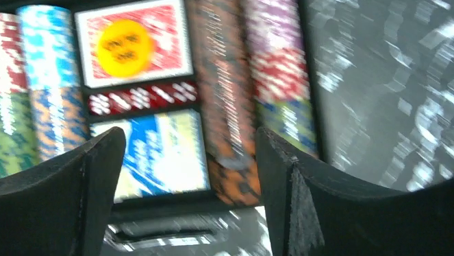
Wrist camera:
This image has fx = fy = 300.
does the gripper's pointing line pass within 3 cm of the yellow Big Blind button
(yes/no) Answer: no
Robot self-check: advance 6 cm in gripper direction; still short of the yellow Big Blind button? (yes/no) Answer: yes
